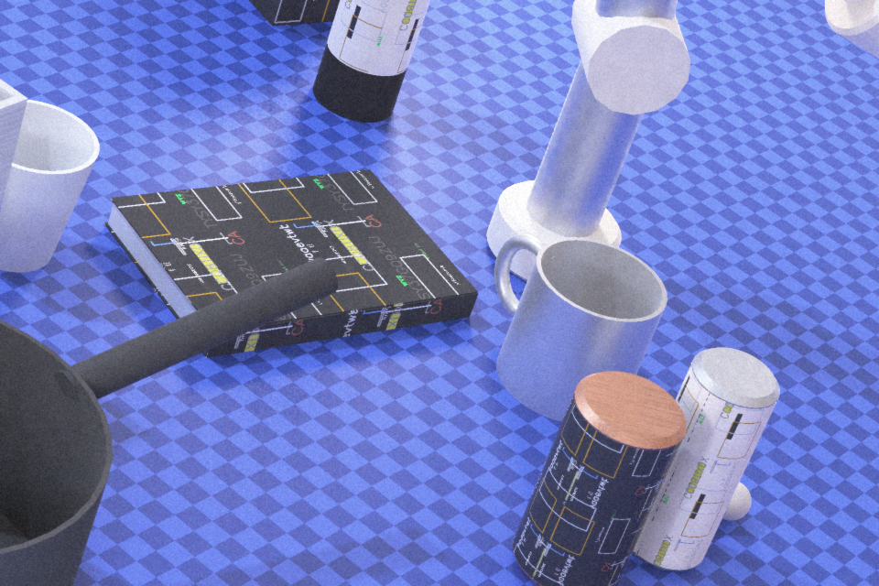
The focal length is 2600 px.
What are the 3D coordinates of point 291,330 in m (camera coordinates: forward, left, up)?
(1.596, 0.091, -0.023)

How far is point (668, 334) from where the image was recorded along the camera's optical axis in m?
1.74

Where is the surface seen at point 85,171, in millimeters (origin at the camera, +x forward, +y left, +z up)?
(1549, 211, 72)

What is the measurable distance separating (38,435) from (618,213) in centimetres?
60.6

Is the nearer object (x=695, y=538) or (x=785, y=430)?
(x=695, y=538)

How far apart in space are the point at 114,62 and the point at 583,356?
43.1cm

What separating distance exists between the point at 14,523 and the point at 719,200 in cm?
69.7

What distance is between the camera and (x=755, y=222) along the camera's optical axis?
1894 millimetres

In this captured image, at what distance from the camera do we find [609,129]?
5.534 ft

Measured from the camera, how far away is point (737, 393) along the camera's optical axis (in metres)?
1.46

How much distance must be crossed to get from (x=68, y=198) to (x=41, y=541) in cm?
37.6

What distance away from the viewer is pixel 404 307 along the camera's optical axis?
1642mm

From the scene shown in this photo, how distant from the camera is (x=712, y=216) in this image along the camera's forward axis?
1.88 meters

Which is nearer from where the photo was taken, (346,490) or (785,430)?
(346,490)

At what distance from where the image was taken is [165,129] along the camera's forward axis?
1761mm

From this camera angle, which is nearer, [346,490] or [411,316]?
[346,490]

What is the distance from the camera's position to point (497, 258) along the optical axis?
1.67 meters

